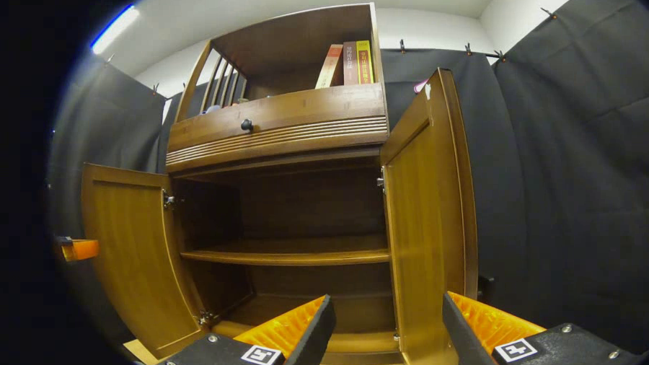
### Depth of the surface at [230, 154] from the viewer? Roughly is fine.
approximately 0.47 m

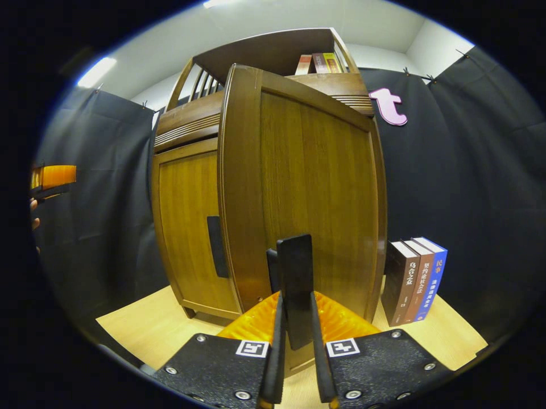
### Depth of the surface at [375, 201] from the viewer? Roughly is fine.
approximately 0.29 m

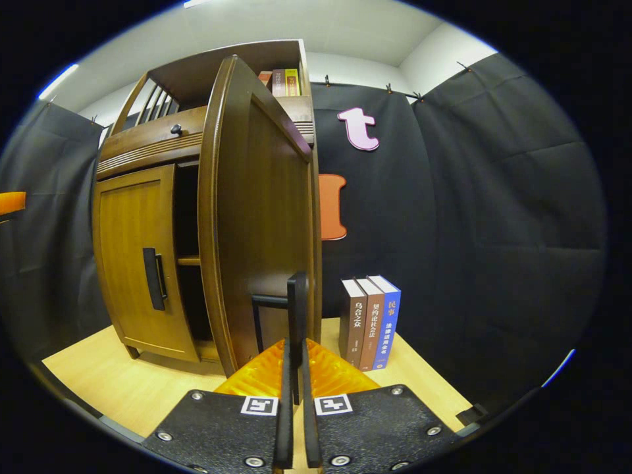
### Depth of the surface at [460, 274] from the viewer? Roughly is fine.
approximately 0.79 m

